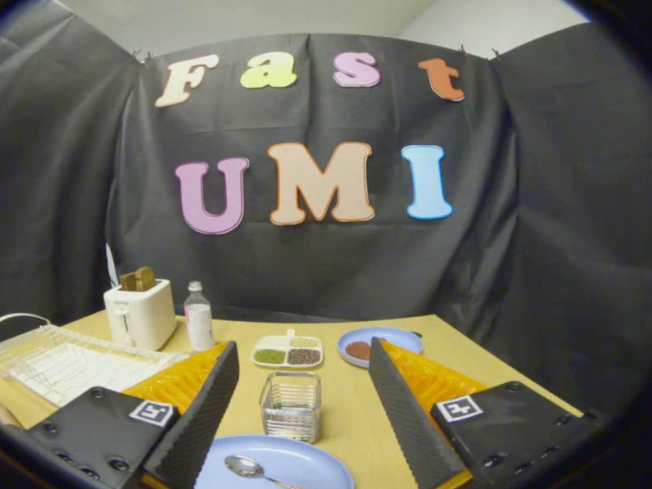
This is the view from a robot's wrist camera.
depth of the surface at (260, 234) I'd estimate 96 centimetres.
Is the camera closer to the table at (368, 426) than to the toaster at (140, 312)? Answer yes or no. Yes
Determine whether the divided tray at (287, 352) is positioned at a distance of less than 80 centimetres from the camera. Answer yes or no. Yes
